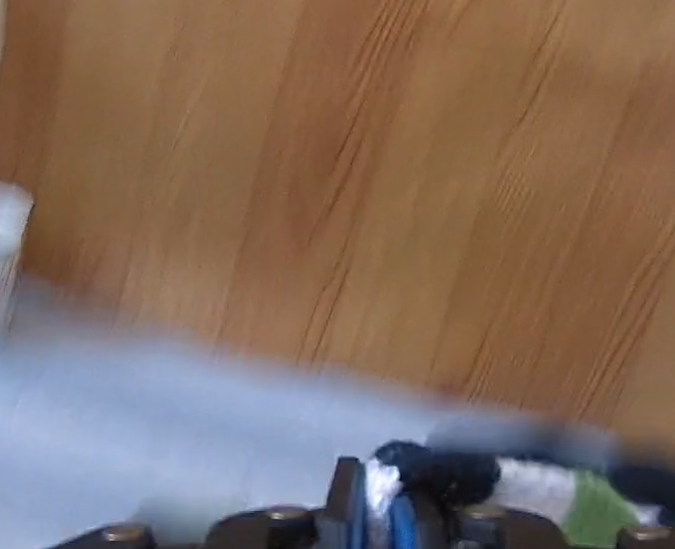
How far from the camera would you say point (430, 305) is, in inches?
24.2 inches
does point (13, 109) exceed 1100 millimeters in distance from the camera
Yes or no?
No
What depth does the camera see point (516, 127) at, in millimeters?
573 millimeters
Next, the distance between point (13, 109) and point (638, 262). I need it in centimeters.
53.4 centimeters
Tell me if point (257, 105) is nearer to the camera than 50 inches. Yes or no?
Yes
